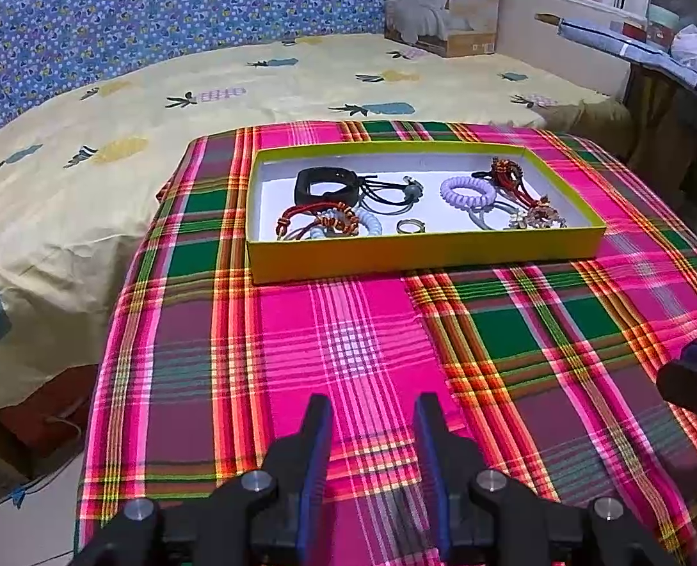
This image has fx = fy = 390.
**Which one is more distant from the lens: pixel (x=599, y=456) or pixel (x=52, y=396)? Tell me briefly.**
Comparing pixel (x=52, y=396) and pixel (x=599, y=456), the more distant object is pixel (x=52, y=396).

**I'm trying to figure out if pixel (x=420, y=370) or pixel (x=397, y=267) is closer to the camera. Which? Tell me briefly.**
For pixel (x=420, y=370) versus pixel (x=397, y=267), closer to the camera is pixel (x=420, y=370).

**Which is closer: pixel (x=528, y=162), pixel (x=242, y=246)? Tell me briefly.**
The nearer to the camera, of pixel (x=528, y=162) and pixel (x=242, y=246), is pixel (x=242, y=246).

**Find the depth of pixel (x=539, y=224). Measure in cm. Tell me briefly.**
From the lens, pixel (x=539, y=224) is about 31.3 cm away.

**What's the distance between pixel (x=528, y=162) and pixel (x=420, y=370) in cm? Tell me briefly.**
As the crow flies, pixel (x=528, y=162) to pixel (x=420, y=370) is 28.5 cm.

